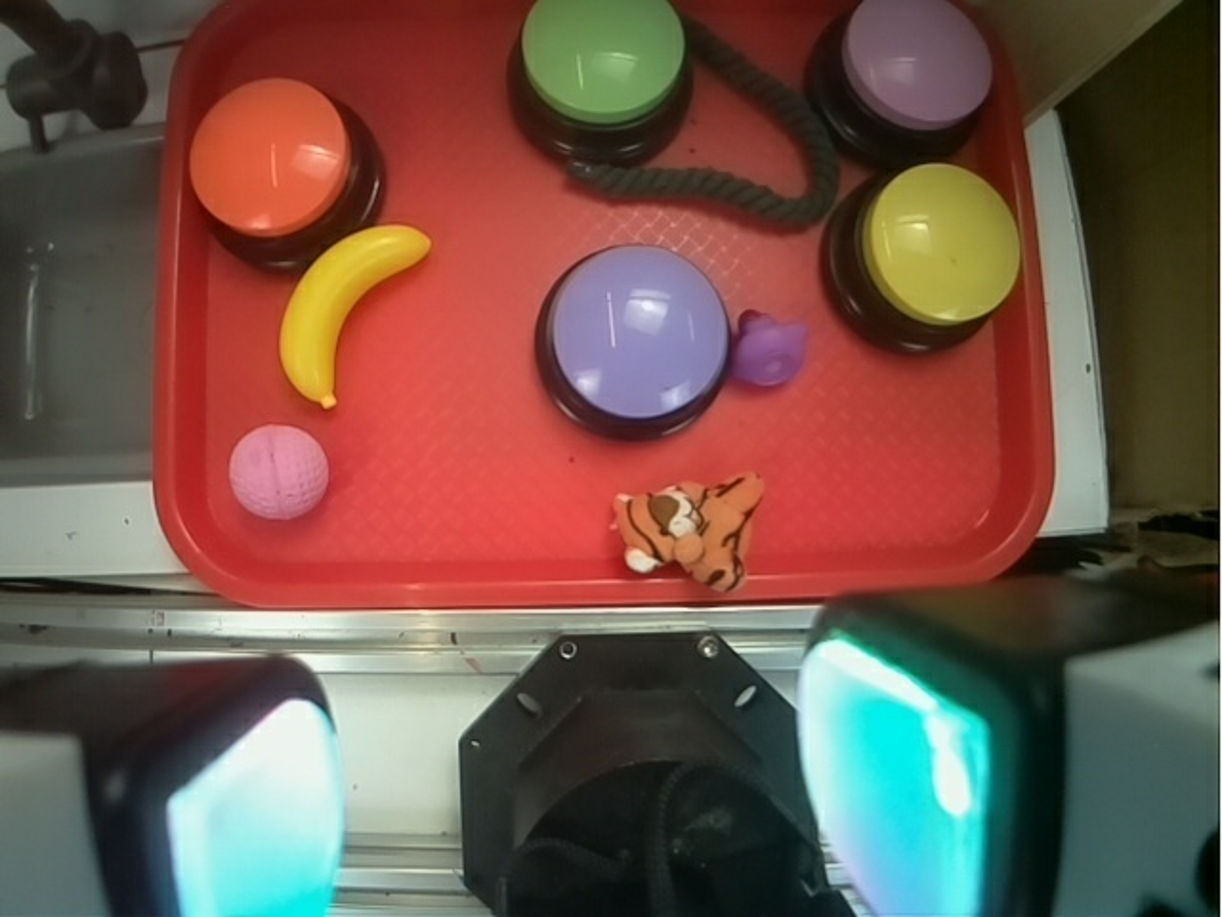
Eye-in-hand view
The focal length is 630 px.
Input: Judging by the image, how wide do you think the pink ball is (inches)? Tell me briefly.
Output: Best guess: 1.5 inches.
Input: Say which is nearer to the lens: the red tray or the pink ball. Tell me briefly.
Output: Closer: the pink ball
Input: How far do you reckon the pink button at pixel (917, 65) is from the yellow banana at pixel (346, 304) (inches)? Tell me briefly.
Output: About 11.3 inches, straight-line.
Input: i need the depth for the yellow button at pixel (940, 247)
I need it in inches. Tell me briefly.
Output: Estimated at 10.8 inches.
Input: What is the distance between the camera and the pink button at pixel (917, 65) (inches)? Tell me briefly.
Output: Roughly 11.0 inches from the viewpoint.
